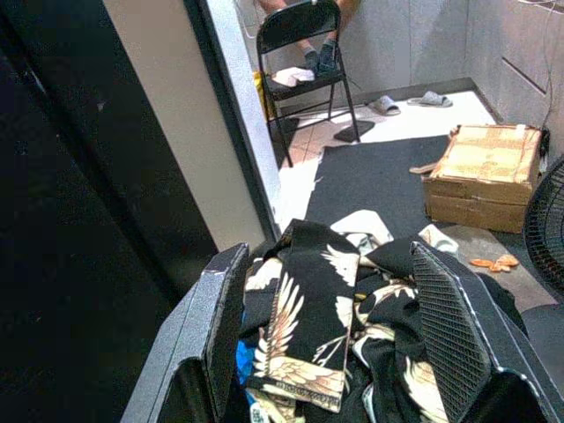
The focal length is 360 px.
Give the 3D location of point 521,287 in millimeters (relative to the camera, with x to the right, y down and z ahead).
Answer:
(645, 203, 986)

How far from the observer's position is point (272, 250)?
467 mm

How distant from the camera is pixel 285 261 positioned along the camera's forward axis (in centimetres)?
39.8

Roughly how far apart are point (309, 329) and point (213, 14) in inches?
35.62

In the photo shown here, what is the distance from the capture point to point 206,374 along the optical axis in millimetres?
72

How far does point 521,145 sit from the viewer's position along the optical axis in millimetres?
1167

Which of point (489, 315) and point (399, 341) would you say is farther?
point (399, 341)

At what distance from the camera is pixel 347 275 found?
372 mm

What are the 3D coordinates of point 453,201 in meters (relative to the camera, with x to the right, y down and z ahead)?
(0.545, -0.038, 1.171)

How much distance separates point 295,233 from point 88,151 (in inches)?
9.56

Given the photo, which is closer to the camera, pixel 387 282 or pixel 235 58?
pixel 387 282

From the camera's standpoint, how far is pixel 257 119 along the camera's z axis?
47.58 inches

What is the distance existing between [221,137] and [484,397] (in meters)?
1.02

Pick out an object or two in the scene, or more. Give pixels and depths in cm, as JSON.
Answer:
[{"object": "printed cloth", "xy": [308, 336], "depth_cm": 33.7}]

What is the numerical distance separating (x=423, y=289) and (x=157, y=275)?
0.896 feet

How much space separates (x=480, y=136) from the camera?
126.6cm

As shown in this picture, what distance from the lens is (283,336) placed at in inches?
13.53

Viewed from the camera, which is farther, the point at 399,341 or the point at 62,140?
the point at 399,341
